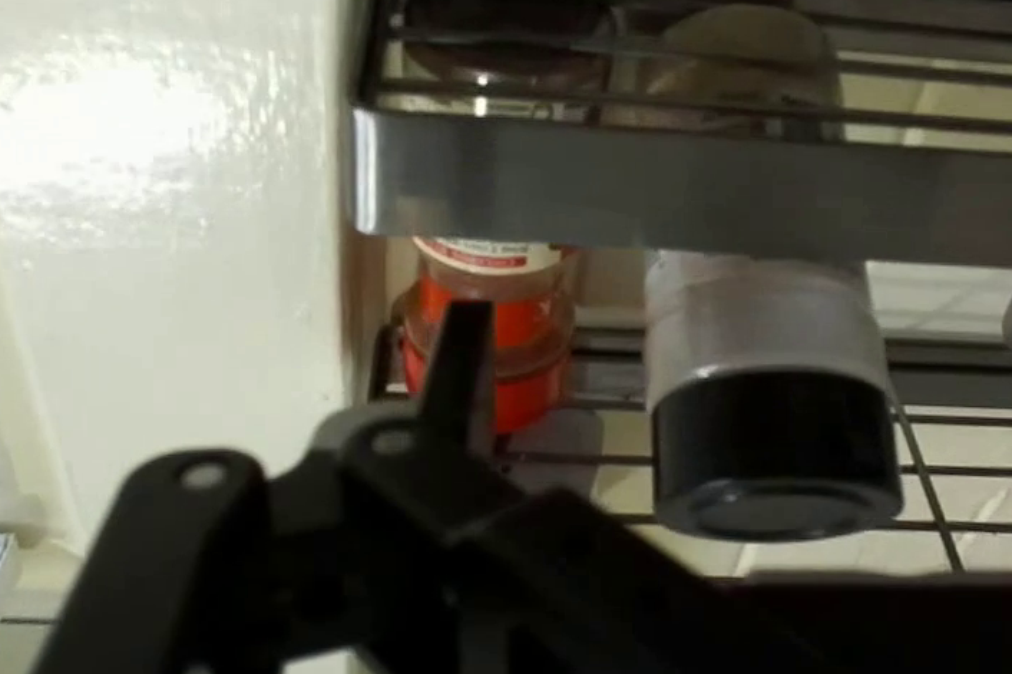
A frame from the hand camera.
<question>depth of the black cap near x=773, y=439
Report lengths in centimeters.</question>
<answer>17.4</answer>
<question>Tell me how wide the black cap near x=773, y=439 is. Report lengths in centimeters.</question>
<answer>4.1</answer>
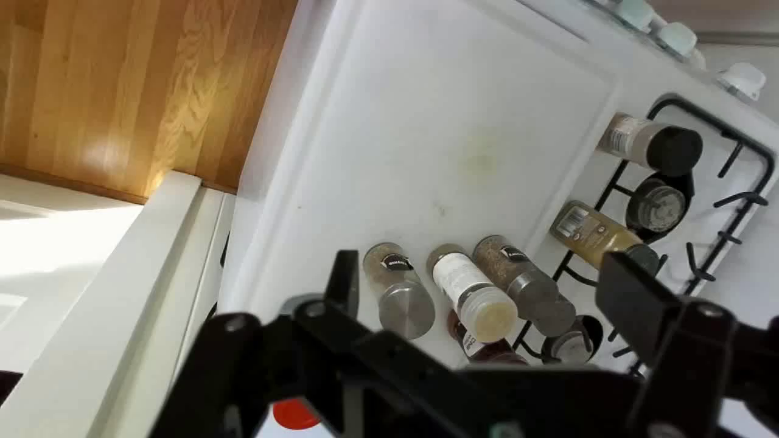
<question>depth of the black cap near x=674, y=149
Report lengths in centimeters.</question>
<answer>40.7</answer>
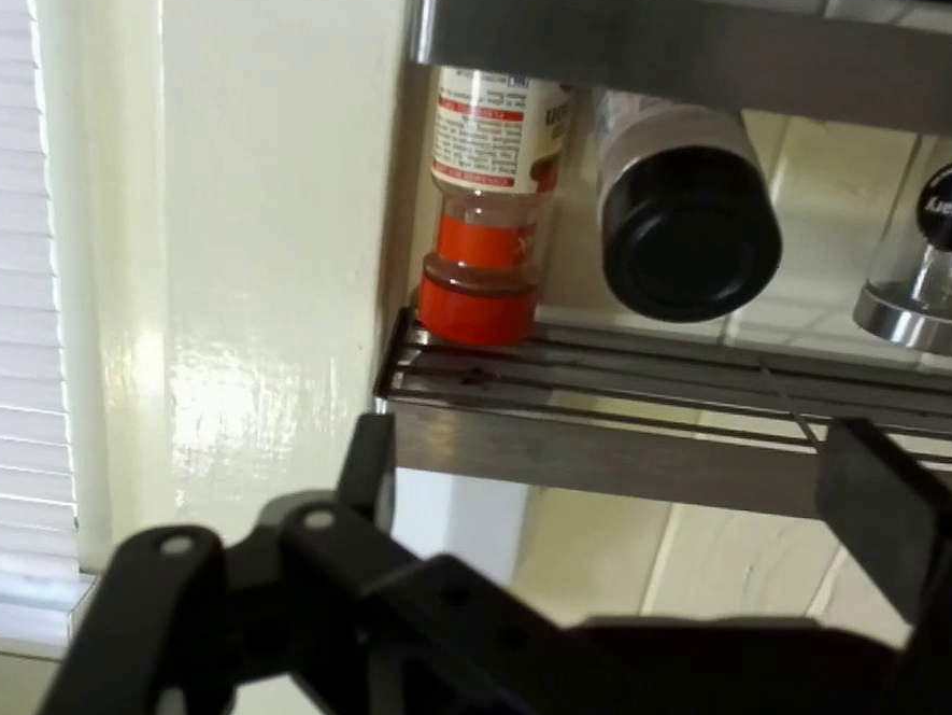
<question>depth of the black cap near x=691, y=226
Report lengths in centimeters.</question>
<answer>19.1</answer>
